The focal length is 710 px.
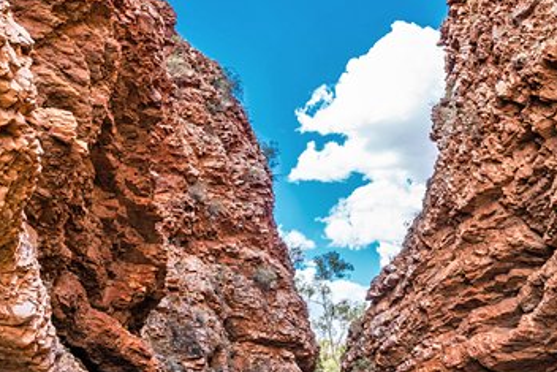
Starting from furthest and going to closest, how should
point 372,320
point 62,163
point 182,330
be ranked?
1. point 182,330
2. point 372,320
3. point 62,163

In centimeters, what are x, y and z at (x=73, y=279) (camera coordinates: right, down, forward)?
(-628, 290, 2255)

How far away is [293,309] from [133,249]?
32161 mm

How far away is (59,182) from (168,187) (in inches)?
931

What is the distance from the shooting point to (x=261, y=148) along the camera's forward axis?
242 ft

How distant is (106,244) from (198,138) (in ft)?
112

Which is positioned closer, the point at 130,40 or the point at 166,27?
the point at 130,40

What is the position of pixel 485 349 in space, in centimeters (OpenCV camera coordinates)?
(719, 568, 2408)

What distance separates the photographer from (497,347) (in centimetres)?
2365

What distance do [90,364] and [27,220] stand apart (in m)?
6.52

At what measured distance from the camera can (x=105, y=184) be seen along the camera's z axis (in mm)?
24774

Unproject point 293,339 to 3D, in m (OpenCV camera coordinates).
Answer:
(1.22, 11.88, 54.71)

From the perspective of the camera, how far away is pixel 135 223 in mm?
26545

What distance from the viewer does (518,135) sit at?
84.9 ft

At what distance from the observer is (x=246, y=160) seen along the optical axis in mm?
63131

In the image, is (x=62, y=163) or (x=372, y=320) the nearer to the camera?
(x=62, y=163)

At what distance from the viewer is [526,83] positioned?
25230mm

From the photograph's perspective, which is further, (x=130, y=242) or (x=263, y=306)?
(x=263, y=306)

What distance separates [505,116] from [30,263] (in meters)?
18.5

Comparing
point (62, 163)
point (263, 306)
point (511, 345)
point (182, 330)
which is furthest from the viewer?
point (263, 306)

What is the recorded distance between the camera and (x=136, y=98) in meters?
25.5

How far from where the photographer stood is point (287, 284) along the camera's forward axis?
58.1m

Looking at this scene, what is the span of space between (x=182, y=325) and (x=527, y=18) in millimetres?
29332
